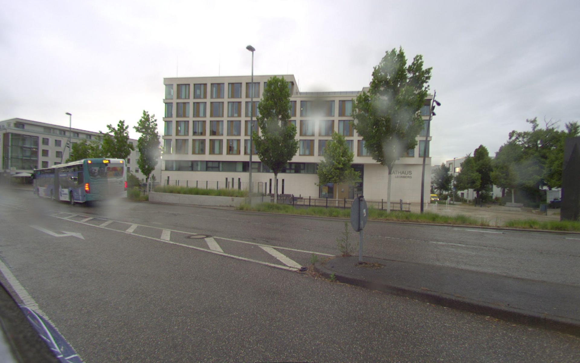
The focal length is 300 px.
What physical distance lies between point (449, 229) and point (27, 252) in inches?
477

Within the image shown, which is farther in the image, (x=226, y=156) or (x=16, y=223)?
(x=226, y=156)

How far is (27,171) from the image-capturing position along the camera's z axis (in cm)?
7658

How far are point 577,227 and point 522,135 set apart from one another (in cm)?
5417

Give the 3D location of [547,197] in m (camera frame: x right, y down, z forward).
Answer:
(48.50, 3.10, 55.72)

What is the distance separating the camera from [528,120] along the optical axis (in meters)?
52.6

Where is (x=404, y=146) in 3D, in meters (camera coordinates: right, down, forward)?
(5.70, -1.58, 14.41)

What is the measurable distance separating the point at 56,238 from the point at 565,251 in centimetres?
1295

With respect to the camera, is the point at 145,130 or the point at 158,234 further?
the point at 145,130

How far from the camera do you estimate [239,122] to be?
53498 millimetres

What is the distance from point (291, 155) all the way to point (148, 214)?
8.54 m

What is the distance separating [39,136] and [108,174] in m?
80.7

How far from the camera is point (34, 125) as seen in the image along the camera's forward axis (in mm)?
78965

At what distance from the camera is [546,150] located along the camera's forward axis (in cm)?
4904

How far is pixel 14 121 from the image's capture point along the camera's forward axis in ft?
249

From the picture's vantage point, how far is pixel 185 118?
54928 mm

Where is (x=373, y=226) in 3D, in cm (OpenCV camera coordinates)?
(335, 168, 1149)

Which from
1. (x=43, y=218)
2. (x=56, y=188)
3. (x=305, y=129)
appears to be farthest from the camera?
(x=305, y=129)

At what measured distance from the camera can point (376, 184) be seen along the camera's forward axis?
51338 millimetres

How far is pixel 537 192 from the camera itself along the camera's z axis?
5245 cm

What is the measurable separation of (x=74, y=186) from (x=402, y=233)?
77.8 feet

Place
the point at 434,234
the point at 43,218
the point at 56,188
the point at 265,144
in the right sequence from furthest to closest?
the point at 56,188
the point at 265,144
the point at 43,218
the point at 434,234

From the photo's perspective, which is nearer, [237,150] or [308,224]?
[308,224]
